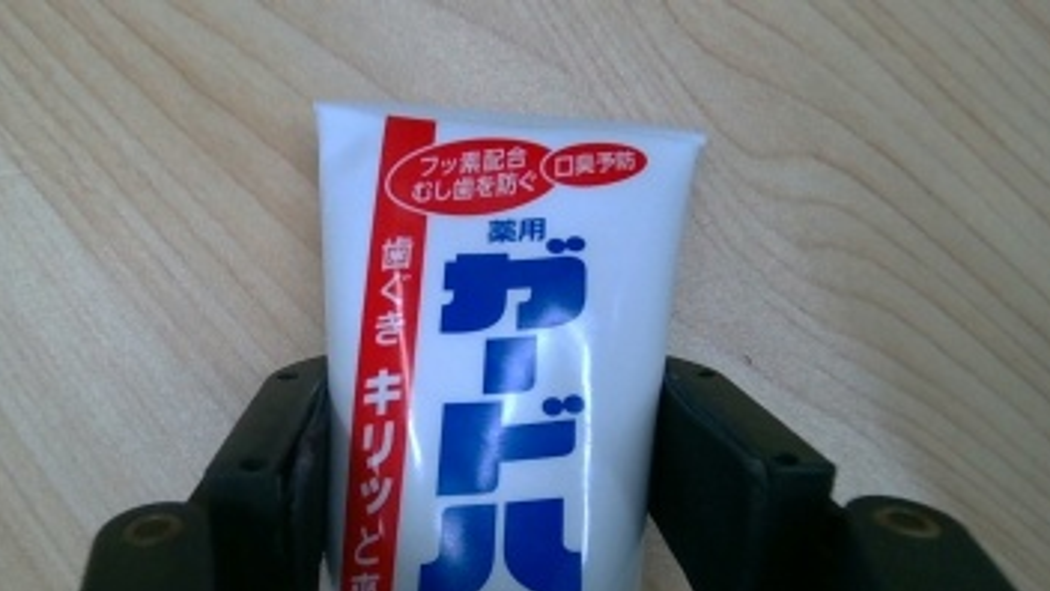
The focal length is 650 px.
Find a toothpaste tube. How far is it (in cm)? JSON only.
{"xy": [505, 216], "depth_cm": 7.8}
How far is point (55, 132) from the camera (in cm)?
11.3
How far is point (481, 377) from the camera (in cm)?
7.6
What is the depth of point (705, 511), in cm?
7.4
